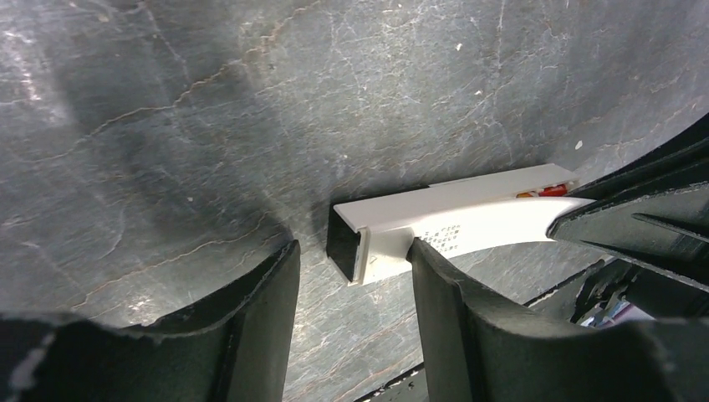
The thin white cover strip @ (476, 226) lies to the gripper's right.
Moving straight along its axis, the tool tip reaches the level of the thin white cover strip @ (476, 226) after 1.5 centimetres.
